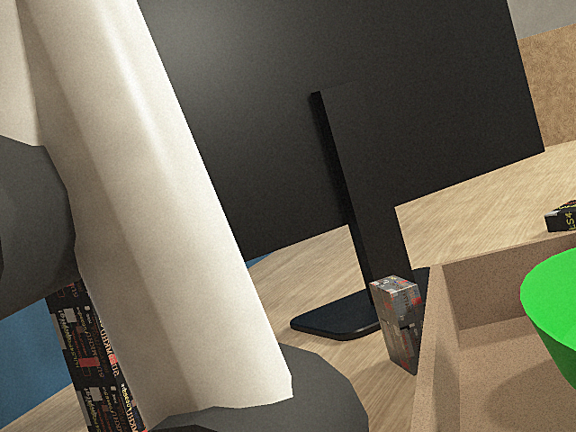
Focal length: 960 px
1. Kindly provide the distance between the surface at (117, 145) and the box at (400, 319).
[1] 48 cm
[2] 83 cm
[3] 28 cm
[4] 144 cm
[1]
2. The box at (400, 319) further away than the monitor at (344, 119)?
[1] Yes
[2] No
[2]
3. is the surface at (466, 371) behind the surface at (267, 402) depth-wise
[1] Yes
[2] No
[1]
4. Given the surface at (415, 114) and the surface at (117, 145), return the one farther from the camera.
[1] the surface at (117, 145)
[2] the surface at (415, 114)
[2]
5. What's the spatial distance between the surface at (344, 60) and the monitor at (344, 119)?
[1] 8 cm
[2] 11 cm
[1]
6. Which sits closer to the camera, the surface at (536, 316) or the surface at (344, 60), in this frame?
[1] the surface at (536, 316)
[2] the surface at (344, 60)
[1]
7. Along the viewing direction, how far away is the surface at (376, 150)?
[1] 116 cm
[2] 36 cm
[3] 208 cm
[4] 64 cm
[1]
